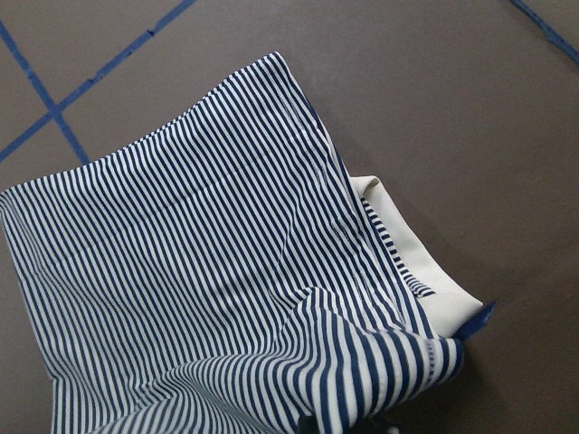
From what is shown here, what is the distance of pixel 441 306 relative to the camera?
0.307m

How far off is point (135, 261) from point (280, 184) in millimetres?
147

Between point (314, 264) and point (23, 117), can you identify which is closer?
point (314, 264)

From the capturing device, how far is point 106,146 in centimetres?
40.4

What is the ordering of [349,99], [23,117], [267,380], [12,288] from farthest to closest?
[23,117], [12,288], [349,99], [267,380]

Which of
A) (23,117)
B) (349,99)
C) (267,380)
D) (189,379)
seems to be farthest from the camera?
(23,117)

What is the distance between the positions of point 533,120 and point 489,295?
0.475 feet

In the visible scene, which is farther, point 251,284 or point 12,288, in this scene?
point 12,288

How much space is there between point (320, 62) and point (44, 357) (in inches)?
14.41

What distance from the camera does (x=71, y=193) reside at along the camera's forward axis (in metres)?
0.395

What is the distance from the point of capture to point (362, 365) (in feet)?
0.818

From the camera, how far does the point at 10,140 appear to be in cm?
42.7

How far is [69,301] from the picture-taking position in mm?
379

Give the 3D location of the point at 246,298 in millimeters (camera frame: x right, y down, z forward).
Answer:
(-37, 69, 347)

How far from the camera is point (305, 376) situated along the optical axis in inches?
10.05

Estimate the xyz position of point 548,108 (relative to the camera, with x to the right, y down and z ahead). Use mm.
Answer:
(208, -86, 336)

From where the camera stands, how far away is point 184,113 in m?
0.390

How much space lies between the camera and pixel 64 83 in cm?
42.7

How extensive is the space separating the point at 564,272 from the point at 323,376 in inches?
8.06

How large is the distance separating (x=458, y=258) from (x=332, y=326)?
0.395ft

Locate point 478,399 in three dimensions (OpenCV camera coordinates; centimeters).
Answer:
(13.9, 13.7, 31.0)

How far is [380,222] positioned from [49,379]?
1.062ft

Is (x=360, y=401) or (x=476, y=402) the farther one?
(x=476, y=402)
